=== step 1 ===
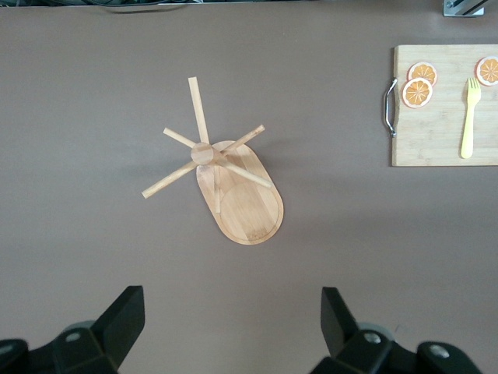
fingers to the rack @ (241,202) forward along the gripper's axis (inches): 18
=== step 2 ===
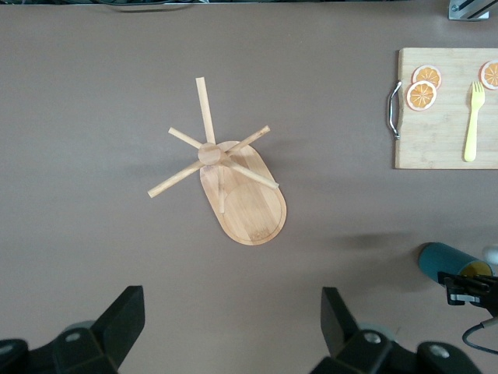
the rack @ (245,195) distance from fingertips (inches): 18
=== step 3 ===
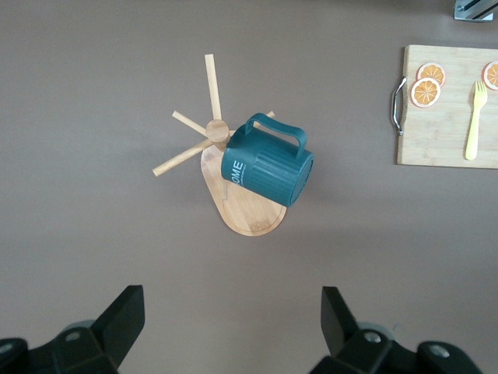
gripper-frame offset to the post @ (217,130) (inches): left by 1, up by 4, forward by 6
